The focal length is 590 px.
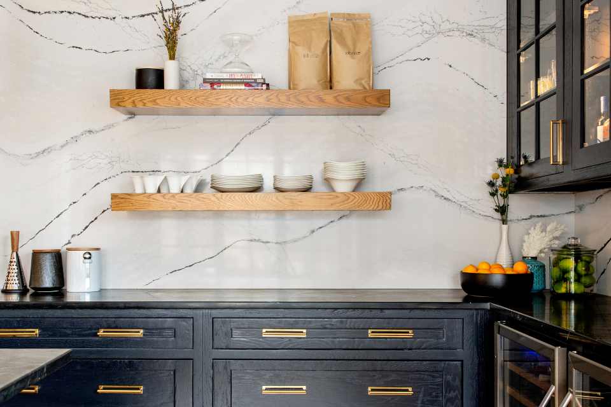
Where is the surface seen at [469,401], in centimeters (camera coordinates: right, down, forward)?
(64, 78, 231)

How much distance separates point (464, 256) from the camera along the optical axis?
2.87m

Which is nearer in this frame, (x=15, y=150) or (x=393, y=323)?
(x=393, y=323)

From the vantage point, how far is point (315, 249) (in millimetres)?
2875

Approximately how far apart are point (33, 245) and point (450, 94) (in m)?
2.18

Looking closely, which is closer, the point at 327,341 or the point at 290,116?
the point at 327,341

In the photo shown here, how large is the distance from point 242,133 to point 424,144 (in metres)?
0.90

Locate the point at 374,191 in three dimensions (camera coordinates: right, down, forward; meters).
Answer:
(0.33, -0.06, 2.79)

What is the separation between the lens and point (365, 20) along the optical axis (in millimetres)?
2793

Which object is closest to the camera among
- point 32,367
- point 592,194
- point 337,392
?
point 32,367

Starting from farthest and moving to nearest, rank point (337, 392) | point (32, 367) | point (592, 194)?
1. point (592, 194)
2. point (337, 392)
3. point (32, 367)

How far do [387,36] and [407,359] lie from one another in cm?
155

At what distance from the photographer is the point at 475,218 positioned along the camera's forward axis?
2.89 m

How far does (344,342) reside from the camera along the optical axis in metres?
2.32

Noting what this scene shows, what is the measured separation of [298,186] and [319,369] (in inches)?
32.8

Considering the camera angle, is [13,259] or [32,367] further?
[13,259]

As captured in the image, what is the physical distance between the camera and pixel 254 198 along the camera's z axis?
2656 mm

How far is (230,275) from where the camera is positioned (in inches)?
113

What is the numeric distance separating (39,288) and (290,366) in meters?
1.23

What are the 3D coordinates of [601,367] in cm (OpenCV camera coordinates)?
(73, 41, 146)

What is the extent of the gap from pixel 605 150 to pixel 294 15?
1583 millimetres

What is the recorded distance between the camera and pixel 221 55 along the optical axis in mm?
2902

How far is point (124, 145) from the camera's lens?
9.50 ft
